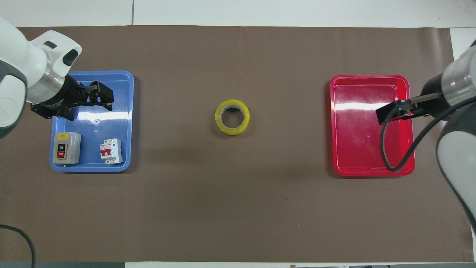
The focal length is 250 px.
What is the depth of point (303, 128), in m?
0.855
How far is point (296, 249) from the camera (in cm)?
81.5
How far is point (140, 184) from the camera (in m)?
0.839
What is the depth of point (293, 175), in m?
0.842
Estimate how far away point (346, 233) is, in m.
0.819
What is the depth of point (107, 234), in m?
0.813
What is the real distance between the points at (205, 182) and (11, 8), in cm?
94.4
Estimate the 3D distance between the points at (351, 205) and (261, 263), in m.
0.348
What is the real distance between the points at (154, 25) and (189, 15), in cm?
12.9
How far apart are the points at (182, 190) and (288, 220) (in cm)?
36.0
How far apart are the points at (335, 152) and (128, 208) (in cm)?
69.0
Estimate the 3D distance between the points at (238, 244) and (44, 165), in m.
0.695
